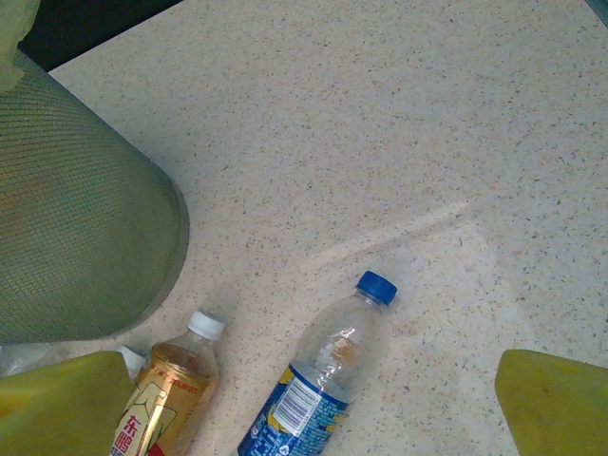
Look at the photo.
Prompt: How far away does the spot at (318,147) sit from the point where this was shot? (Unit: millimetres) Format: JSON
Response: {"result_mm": 389}

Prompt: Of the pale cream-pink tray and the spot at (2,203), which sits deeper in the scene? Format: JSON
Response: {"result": null}

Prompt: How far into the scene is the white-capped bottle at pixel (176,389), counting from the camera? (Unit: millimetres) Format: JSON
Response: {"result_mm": 294}

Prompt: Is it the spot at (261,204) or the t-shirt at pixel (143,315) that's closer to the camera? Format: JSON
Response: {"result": null}

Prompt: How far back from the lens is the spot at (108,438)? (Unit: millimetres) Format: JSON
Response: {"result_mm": 86}

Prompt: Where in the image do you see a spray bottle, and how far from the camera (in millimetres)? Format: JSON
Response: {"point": null, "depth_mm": null}

